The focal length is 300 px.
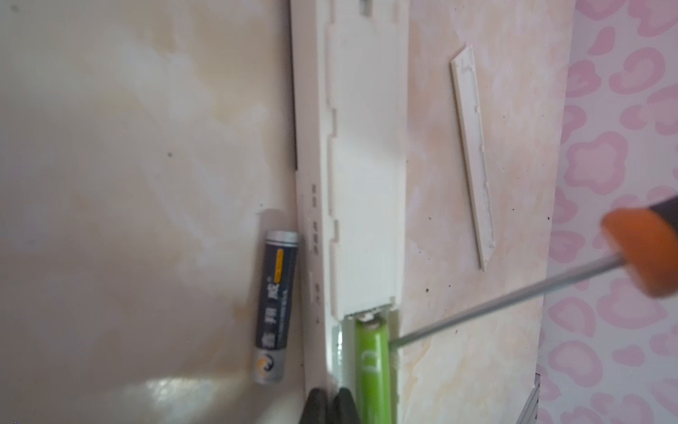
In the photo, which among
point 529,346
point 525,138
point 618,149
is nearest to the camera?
point 525,138

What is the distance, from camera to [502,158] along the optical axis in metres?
0.268

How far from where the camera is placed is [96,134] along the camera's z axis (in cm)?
6.0

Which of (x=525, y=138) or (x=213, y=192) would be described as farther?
(x=525, y=138)

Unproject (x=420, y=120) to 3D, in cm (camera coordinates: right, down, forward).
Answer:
(4.1, -4.3, 15.8)

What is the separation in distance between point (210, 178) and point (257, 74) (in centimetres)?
3.1

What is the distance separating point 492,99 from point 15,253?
0.270 m

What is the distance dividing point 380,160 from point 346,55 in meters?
0.029

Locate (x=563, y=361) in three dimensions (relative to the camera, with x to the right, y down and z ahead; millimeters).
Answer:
(392, 246, 527)

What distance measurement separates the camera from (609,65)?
0.498 m

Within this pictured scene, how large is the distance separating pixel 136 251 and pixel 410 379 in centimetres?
15.6

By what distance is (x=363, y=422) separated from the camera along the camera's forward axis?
9.3 cm

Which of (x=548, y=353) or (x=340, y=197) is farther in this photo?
(x=548, y=353)

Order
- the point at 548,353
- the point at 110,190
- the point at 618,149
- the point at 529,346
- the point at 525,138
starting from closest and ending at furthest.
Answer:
the point at 110,190
the point at 525,138
the point at 529,346
the point at 618,149
the point at 548,353

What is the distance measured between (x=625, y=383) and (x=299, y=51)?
0.676m

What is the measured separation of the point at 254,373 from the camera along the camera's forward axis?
9.0 cm

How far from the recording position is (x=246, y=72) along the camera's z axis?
8.4cm

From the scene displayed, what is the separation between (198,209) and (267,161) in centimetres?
2.5

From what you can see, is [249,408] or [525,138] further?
[525,138]

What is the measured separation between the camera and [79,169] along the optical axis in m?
0.058

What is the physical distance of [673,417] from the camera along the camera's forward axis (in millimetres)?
447

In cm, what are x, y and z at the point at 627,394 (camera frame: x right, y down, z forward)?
(45.5, 27.1, 47.6)

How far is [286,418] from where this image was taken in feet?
0.331
